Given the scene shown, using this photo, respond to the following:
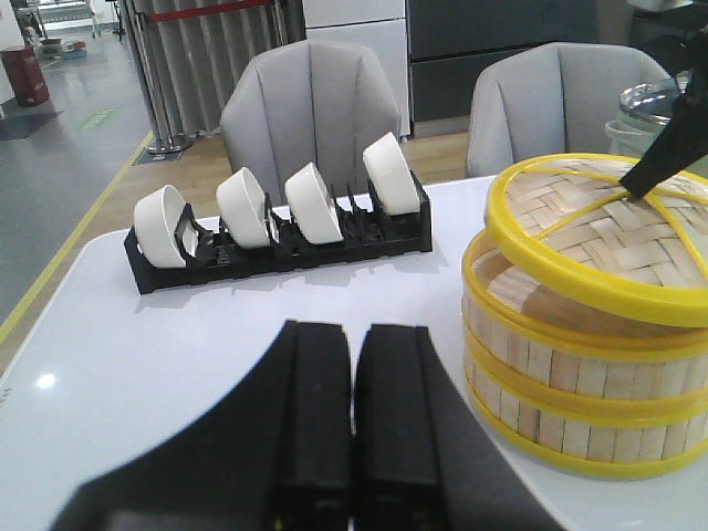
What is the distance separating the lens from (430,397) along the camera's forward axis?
0.090 m

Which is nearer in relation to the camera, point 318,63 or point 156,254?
point 156,254

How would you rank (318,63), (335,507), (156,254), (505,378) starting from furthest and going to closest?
1. (318,63)
2. (156,254)
3. (505,378)
4. (335,507)

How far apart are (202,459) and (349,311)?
0.586m

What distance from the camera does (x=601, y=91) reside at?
1112 millimetres

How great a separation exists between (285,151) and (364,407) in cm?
155.0

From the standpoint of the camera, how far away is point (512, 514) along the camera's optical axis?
6.7cm

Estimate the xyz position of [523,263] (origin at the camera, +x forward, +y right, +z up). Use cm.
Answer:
(37.5, 11.7, -1.6)

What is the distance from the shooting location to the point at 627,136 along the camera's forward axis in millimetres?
738

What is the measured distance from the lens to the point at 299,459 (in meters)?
0.076

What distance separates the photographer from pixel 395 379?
9.4 cm

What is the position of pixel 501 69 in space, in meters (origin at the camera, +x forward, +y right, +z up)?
(1.115, 0.300, 0.351)

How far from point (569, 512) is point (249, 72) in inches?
54.75

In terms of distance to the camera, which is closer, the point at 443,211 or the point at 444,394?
the point at 444,394

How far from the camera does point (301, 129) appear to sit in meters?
1.586

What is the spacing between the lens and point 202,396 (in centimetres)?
54.7

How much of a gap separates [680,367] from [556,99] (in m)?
0.875

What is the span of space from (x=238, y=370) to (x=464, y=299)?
10.11 inches

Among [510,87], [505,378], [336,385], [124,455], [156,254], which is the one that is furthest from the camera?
[510,87]

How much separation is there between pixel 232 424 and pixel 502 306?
357mm

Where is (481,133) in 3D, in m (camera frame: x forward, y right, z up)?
(1.059, 0.247, 0.209)

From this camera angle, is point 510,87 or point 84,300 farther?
point 510,87

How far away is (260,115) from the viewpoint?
1.537 m
